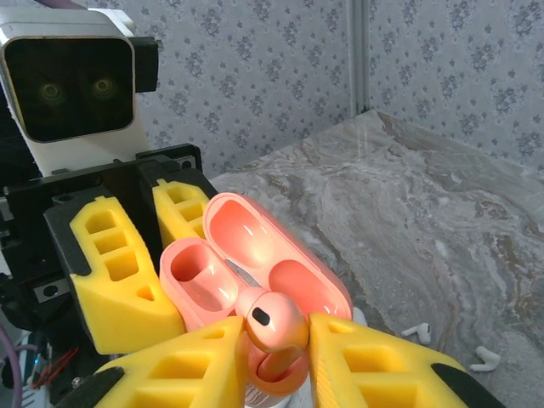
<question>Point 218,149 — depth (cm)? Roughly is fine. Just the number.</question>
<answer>80</answer>
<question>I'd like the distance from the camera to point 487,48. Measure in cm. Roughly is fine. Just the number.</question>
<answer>58</answer>
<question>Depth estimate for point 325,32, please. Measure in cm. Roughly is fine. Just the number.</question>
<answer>79</answer>
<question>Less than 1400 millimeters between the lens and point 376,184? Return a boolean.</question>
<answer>true</answer>
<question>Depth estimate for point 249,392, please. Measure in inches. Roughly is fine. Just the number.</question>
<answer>4</answer>
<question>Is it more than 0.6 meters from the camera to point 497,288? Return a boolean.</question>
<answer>false</answer>
